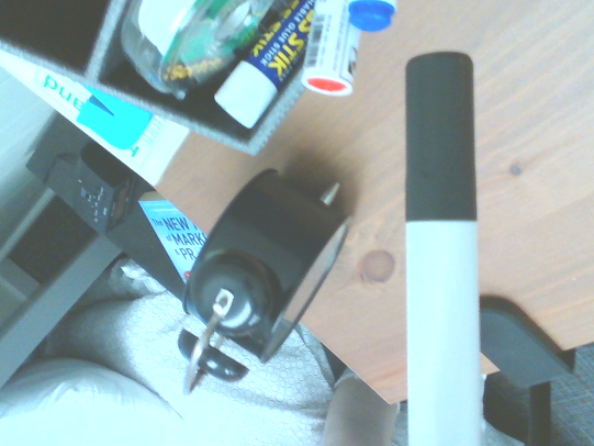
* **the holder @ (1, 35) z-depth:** 25.1 centimeters
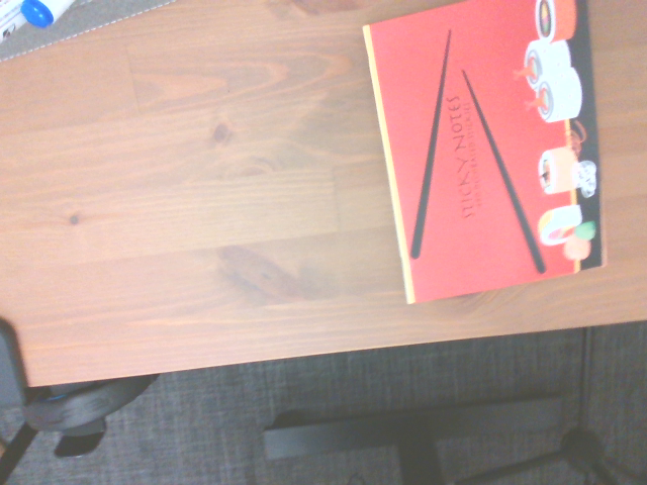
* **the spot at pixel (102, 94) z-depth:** 39.2 centimeters
